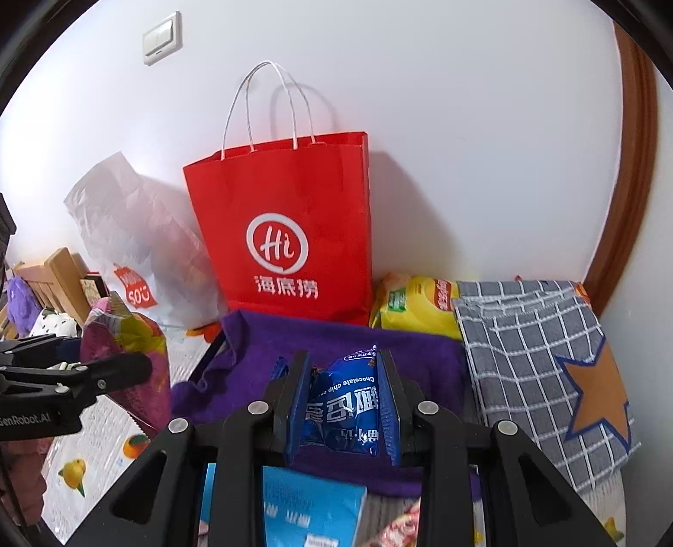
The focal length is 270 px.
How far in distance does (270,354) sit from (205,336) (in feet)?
0.44

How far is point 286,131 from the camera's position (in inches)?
13.41

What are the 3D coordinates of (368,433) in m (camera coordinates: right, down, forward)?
(0.011, 0.057, 0.083)

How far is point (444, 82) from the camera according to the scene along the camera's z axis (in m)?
0.27

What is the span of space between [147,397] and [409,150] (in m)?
0.39

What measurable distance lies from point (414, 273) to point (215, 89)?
1.464 ft

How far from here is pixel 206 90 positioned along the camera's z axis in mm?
306

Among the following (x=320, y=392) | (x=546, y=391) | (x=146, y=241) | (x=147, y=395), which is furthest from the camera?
(x=146, y=241)

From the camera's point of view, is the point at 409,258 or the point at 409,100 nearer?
the point at 409,100

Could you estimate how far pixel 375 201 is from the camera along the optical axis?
1.266 feet

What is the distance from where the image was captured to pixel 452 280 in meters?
0.44

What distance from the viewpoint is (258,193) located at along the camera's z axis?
0.28 metres

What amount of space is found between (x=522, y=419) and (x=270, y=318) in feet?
1.21

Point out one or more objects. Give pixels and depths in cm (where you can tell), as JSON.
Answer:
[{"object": "red paper bag", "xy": [286, 229], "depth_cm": 30.7}, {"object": "blue cookie packet", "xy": [346, 406], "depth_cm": 9.1}, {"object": "fruit-printed table", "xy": [100, 449]}, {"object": "purple cloth", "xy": [338, 341], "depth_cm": 36.7}, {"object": "grey checked cloth", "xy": [532, 341], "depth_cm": 29.8}]

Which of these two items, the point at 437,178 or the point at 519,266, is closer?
the point at 437,178

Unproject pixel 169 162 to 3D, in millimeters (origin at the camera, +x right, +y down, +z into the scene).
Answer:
(-301, -204, 384)

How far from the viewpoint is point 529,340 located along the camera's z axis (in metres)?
0.30

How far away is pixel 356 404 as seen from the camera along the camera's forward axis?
0.09 m
